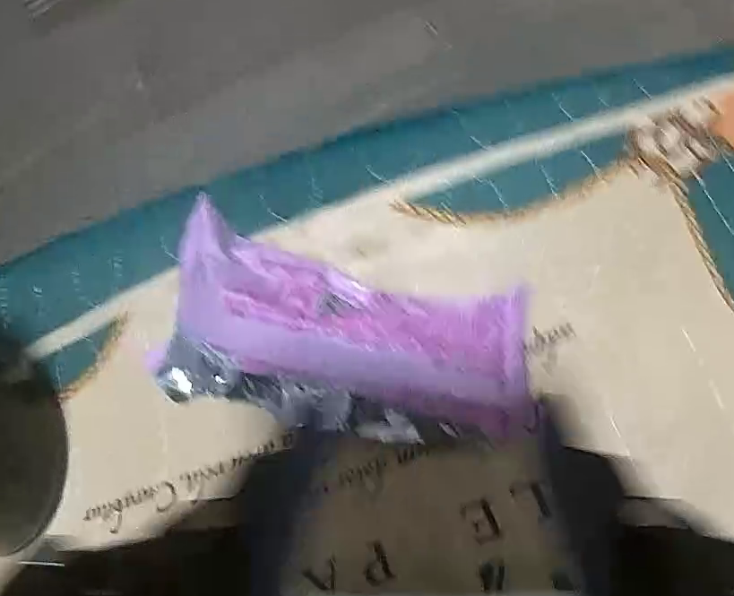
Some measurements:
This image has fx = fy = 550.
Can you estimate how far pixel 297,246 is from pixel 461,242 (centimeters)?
Approx. 5.4 cm.
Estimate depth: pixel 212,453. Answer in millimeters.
Approx. 162 mm.
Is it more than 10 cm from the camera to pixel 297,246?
Yes.
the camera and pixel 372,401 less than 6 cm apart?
No.
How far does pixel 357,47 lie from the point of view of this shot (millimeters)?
Approx. 527 mm.
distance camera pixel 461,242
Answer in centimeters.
Approx. 17.7 cm.
